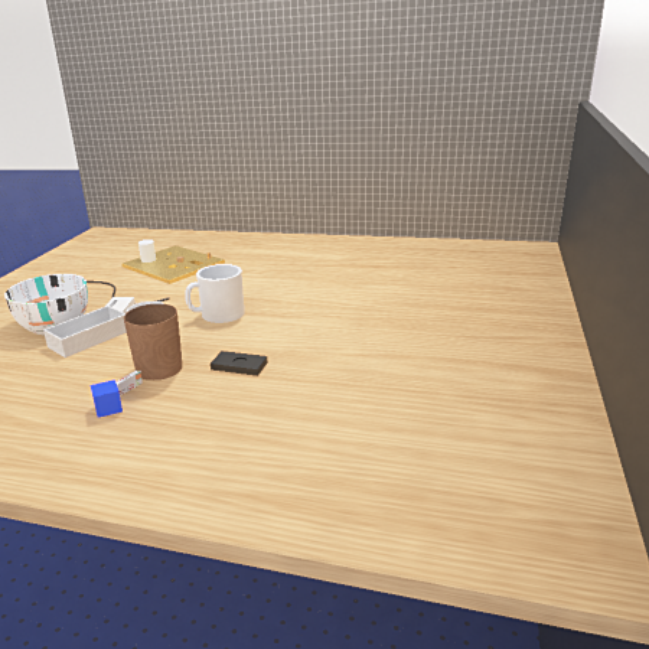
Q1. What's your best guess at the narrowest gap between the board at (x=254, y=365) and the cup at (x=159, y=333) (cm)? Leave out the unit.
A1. 4.9

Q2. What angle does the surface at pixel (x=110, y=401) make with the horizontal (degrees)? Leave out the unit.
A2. 89

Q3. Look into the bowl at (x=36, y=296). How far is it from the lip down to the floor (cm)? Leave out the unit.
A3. 7.7

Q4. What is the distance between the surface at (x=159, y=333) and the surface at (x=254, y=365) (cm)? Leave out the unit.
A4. 16.1

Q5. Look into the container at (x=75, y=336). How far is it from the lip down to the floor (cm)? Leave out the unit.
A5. 3.3

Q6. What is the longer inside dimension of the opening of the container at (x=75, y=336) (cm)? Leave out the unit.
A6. 13.2

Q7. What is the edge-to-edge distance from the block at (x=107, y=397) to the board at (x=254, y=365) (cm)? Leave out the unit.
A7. 15.8

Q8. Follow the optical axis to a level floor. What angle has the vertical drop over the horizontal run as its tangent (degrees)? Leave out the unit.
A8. 25

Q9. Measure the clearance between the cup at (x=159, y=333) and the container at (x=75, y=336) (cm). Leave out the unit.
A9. 12.6

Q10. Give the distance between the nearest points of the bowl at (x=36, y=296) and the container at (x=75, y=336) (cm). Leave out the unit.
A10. 1.0

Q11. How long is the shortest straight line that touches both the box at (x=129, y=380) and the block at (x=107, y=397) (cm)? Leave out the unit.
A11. 0.7

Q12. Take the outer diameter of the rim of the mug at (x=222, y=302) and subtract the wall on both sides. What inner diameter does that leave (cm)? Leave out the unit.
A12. 7.7

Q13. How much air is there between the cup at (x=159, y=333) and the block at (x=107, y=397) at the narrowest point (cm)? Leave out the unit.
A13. 6.6

